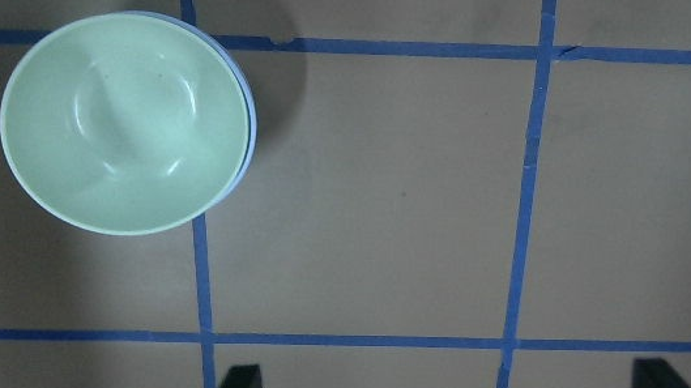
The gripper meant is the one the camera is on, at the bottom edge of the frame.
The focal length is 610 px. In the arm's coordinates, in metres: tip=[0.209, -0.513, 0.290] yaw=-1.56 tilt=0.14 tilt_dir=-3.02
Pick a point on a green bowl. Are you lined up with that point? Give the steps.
Green bowl: pixel (124, 110)
Spot straight below the gripper: (408, 135)
Offset right in the picture ≈ -0.192 m
Offset up in the picture ≈ 0.028 m
Picture right, in the arm's axes = (cos(yaw), sin(yaw)) = (cos(-1.56), sin(-1.56)) = (0.011, -1.000)
Picture up, in the arm's axes = (-sin(yaw), cos(yaw)) = (1.000, 0.011)
Move = offset right * picture right + offset up * picture up = -0.192 * (0.011, -1.000) + 0.028 * (1.000, 0.011) = (0.026, 0.192) m
New position = tip + move = (0.209, -0.513) + (0.026, 0.192) = (0.235, -0.321) m
Length of the move = sqrt(0.026^2 + 0.192^2) = 0.194 m
Lined up (within 0.02 m)? 0.194 >= 0.02, so no
